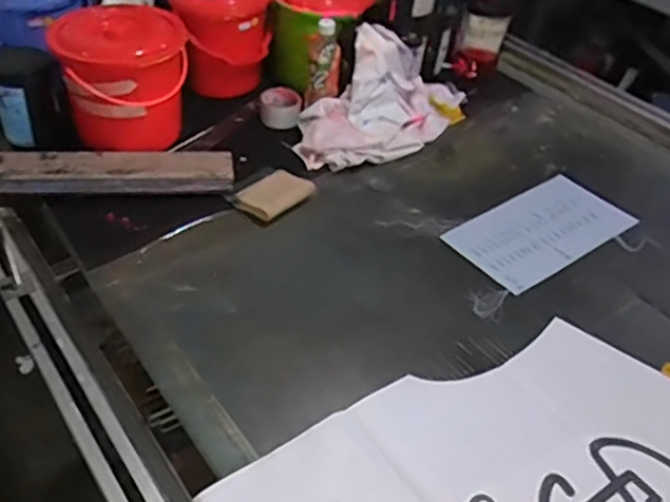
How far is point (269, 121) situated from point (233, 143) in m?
0.09

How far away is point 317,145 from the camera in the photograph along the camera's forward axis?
117.1cm

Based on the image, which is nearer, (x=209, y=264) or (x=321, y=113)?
(x=209, y=264)

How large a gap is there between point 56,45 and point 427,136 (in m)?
0.68

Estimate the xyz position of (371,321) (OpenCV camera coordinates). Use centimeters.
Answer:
(5.0, 9.8, 92.0)

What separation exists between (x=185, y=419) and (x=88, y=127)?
1.901ft

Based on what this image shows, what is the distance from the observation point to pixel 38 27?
3.818 ft

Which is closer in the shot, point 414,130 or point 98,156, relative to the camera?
point 98,156

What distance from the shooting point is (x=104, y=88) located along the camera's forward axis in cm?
103.4

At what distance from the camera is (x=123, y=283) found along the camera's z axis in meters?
0.91

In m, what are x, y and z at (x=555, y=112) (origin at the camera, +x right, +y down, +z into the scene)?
(0.440, -0.278, 1.369)

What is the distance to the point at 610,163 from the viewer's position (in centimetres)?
120.7

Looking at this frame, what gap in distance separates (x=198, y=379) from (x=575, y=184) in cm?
71.7

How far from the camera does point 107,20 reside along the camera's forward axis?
1089 millimetres

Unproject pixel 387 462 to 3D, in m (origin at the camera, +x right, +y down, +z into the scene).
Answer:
(0.060, 0.243, 0.753)

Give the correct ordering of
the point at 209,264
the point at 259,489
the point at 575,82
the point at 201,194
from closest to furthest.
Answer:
the point at 259,489 → the point at 209,264 → the point at 201,194 → the point at 575,82

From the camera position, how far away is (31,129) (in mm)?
1091

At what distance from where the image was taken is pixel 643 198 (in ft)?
3.93

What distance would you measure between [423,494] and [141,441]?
1.063 feet

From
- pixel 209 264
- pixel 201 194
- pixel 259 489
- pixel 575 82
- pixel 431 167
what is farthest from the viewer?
pixel 575 82

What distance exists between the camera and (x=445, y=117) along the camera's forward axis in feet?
4.29

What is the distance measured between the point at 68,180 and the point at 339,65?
1.733ft
